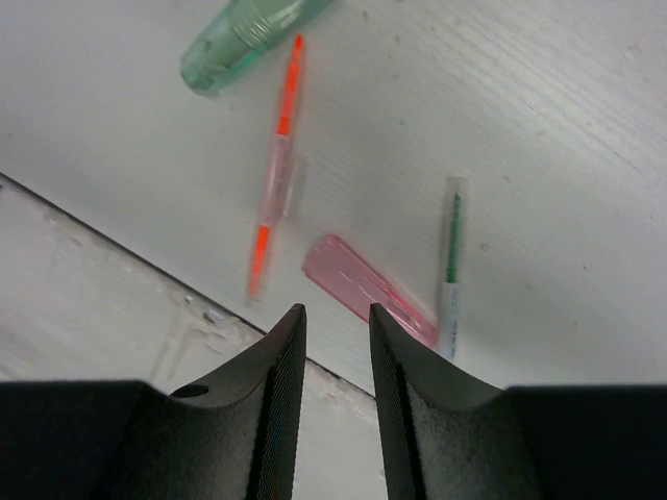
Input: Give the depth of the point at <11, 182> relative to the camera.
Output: The depth is 9.5in.
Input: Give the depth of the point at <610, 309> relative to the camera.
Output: The depth is 8.3in.
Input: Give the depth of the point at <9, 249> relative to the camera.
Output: The depth is 9.8in.
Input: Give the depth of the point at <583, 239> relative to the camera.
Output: The depth is 7.9in.
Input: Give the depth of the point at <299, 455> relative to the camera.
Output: The depth is 10.8in.
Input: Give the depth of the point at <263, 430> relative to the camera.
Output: The depth is 2.4in.
